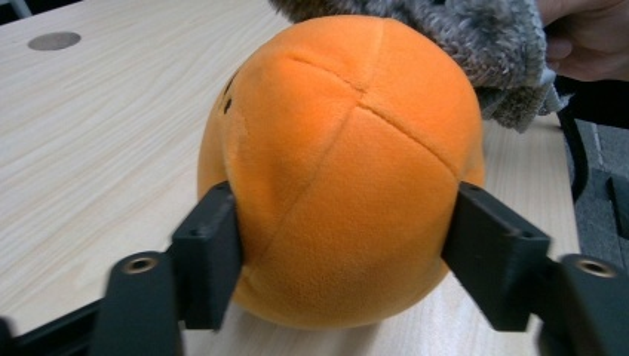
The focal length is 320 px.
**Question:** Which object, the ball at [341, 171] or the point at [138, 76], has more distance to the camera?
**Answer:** That would be the point at [138, 76].

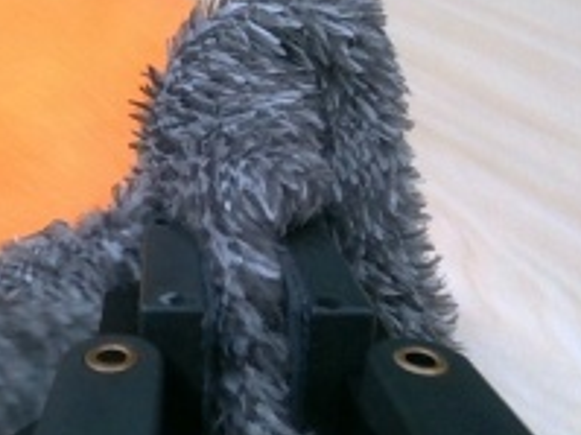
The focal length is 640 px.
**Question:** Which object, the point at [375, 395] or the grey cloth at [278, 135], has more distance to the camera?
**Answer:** That would be the grey cloth at [278, 135].

